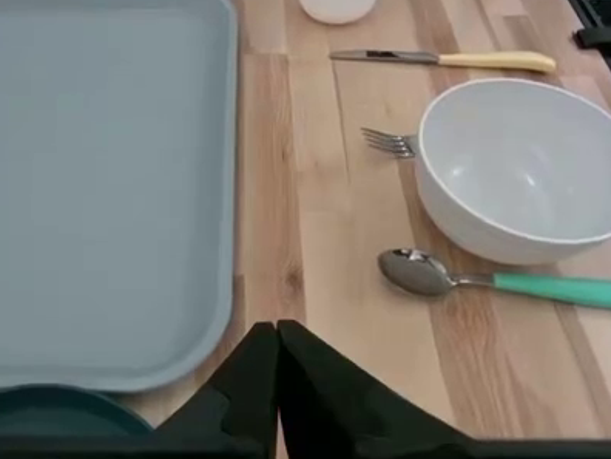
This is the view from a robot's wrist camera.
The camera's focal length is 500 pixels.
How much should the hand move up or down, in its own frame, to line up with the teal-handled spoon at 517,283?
83 mm down
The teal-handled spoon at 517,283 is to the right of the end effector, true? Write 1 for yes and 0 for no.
1
